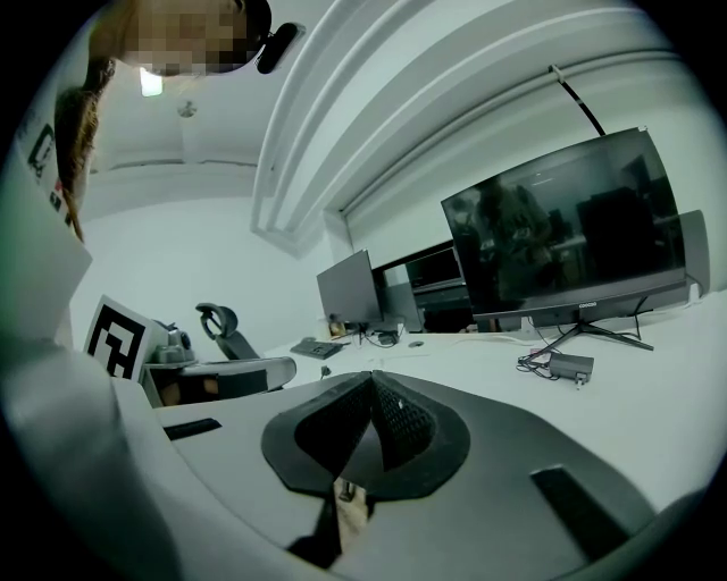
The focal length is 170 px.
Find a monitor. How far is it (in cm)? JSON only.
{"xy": [347, 287], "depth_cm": 94.9}
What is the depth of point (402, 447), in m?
0.066
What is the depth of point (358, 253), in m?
0.824
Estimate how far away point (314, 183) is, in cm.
123.0
